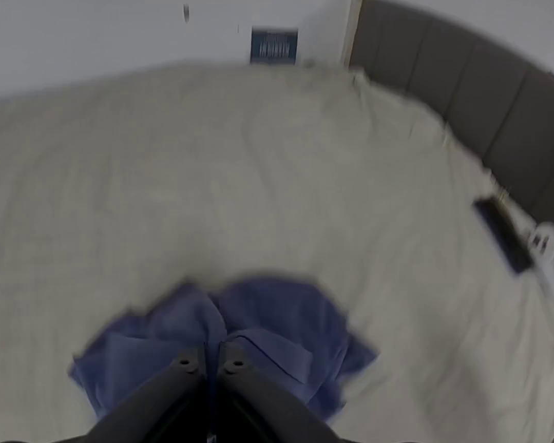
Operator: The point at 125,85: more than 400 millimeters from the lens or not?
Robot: yep
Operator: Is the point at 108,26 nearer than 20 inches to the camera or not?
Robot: nope
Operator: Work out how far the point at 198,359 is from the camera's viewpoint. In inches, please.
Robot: The depth is 3.4 inches.
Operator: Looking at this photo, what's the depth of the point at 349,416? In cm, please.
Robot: Depth: 23.4 centimeters.
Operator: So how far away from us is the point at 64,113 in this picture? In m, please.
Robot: That's 0.506 meters.
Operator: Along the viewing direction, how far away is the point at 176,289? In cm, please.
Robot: Its depth is about 28.6 centimeters.
